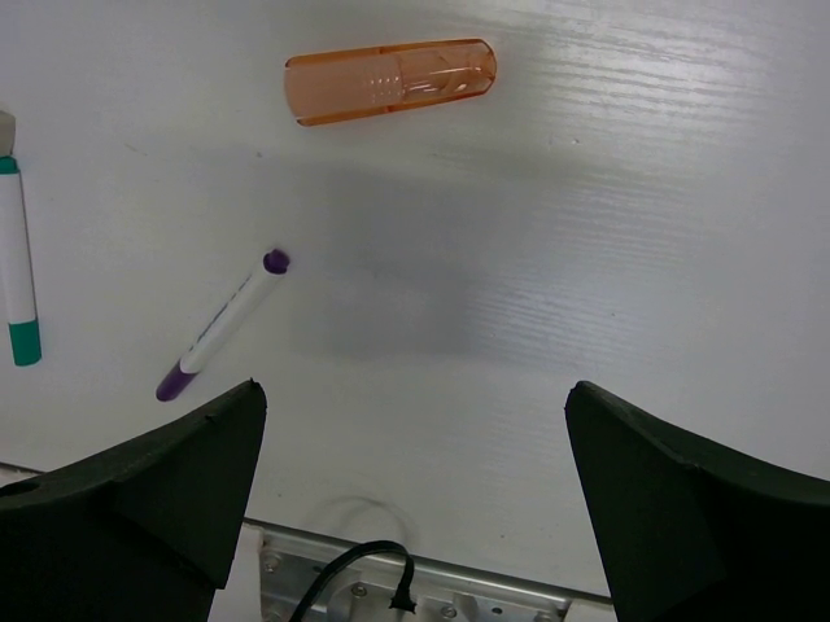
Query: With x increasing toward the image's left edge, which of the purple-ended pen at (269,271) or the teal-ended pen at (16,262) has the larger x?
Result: the teal-ended pen
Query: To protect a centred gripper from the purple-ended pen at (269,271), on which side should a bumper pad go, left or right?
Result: left
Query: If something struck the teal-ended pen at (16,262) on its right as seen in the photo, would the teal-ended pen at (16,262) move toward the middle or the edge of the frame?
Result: the edge
